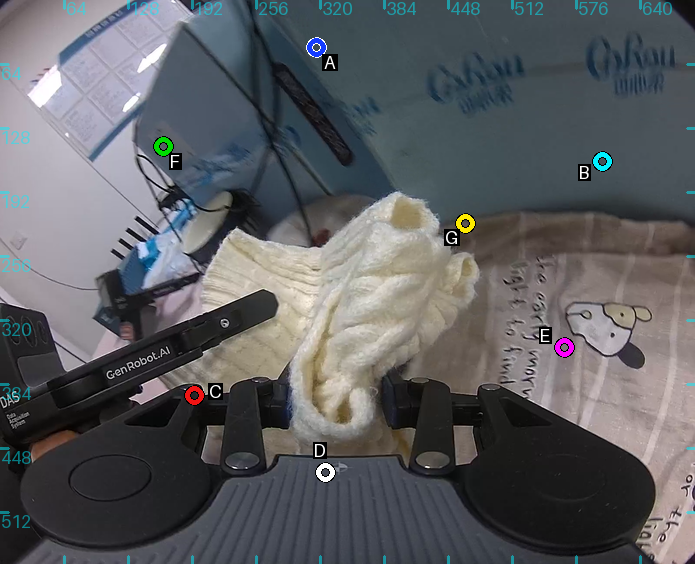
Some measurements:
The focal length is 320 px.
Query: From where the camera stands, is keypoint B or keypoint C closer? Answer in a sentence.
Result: It looks like keypoint C is nearer.
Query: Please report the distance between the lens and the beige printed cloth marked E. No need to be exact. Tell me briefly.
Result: Roughly 15 cm from the viewpoint.
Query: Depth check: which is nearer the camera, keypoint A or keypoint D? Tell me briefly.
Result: Keypoint D, by the look of it.
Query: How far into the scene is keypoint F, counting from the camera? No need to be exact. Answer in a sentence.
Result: The depth is 43 cm.
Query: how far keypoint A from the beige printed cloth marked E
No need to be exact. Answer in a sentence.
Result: They're about 21 cm apart.
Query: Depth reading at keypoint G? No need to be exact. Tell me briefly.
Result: Close to 22 cm.
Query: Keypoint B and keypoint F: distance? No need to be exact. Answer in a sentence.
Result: That's roughly 55 cm.
